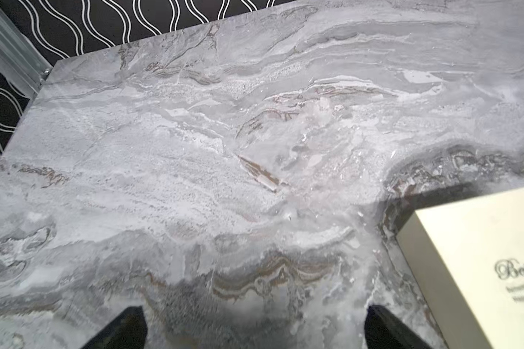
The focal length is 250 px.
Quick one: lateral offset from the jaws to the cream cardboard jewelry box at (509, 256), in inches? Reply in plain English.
Compared with the fingertips, the cream cardboard jewelry box at (509, 256) sits off to the side by 4.8 inches right.
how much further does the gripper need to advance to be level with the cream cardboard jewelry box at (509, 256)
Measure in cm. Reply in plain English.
Moving straight along its axis, the tool tip reaches the level of the cream cardboard jewelry box at (509, 256) after 2.7 centimeters.
